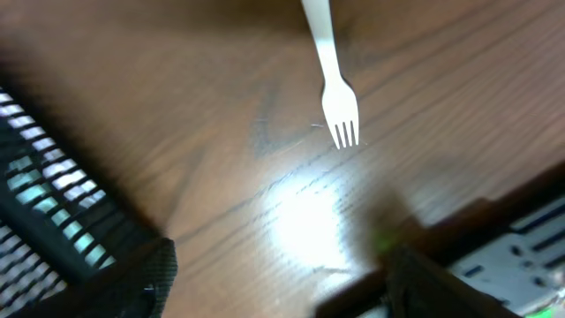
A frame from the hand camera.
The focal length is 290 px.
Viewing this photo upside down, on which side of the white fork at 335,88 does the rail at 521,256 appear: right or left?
left
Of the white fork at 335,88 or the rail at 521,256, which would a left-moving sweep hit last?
the white fork
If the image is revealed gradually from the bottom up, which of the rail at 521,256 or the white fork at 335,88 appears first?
the rail
